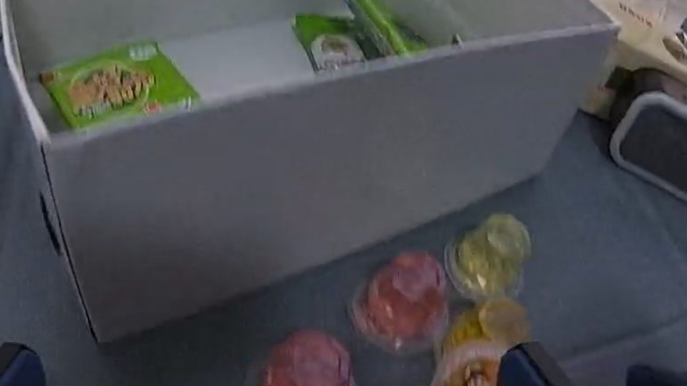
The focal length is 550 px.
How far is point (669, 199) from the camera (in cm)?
34.1
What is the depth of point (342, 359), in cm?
20.7
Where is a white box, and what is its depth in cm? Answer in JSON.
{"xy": [291, 168], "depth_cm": 19.5}
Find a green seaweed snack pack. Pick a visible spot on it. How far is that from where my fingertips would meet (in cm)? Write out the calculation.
Where the fingertips would meet: pixel (274, 330), depth ≈ 13.1 cm
Green seaweed snack pack: pixel (132, 80), depth ≈ 29.2 cm
Forward = object depth - fingertip depth = 29.2 - 13.1 = 16.1 cm
Right of the fingertips ≈ -7.8 cm
Down from the fingertips ≈ -9.3 cm
Total distance = √(forward² + right² + down²) = √(16.1² + (-7.8)² + (-9.3)²) = 20.2 cm
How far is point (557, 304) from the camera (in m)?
0.27
